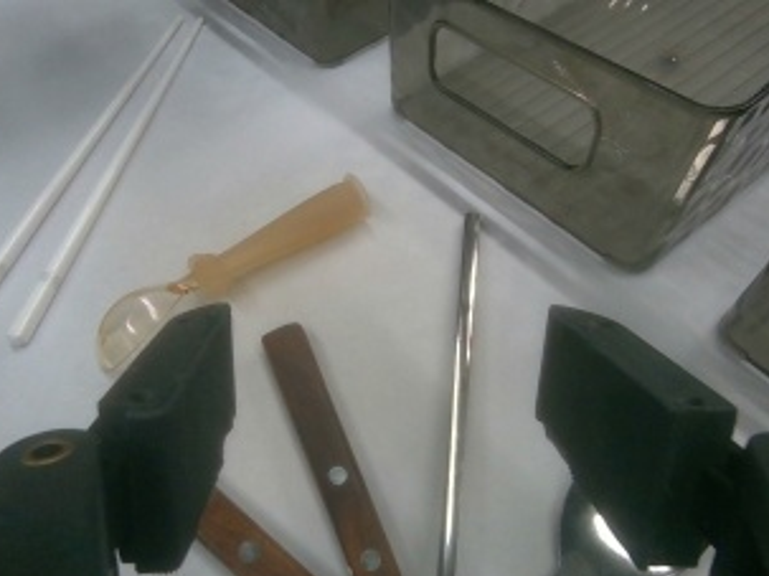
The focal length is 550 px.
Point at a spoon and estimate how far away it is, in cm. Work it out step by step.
Pixel: (331, 211)
Opposite edges: (98, 346), (360, 186)
Size in pixels = √((360 − 98)² + (346 − 186)²) = 307 px
Real size ≈ 12.6 cm
Distance from the camera = focal length × real size ÷ size in pixels = 550 × 12.6 ÷ 307 = 22.6 cm
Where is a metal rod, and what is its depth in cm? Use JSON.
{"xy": [470, 247], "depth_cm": 23.0}
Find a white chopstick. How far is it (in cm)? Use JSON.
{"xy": [26, 323], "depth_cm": 22.6}
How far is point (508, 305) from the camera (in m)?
0.21
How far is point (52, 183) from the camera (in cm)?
27.9
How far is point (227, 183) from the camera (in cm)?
26.9
